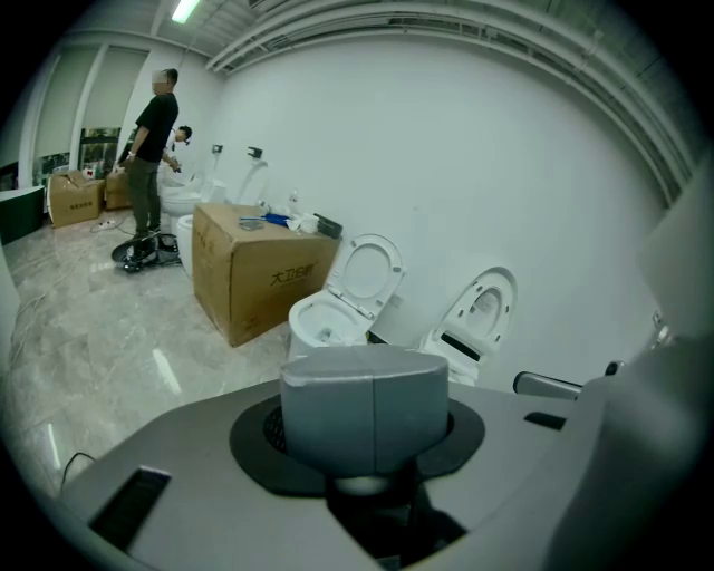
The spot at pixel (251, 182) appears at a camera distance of 1.188 m.
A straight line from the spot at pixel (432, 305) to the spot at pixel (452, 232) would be 0.490 m long.
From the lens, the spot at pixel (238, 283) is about 0.651 m away.
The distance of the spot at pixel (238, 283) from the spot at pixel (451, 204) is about 1.231 m.
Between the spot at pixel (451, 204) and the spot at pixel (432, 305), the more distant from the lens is the spot at pixel (432, 305).
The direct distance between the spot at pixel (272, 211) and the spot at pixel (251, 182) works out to 0.564 m.
